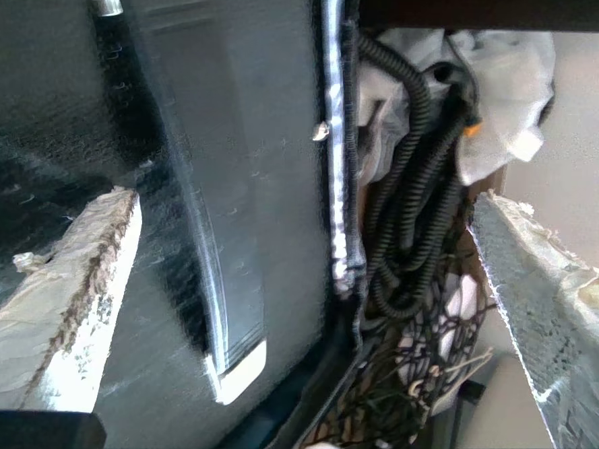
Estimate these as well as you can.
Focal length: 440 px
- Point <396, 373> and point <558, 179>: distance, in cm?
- Somewhere around 43.0 cm.
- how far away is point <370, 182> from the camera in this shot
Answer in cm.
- Point <370, 182> sits about 50.3 cm away.
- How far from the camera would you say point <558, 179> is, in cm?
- The camera is 76.2 cm from point <558, 179>.
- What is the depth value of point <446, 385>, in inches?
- The depth is 34.2 in.
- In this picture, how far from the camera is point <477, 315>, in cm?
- 84.5 cm, roughly.
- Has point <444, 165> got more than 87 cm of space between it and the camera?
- nope
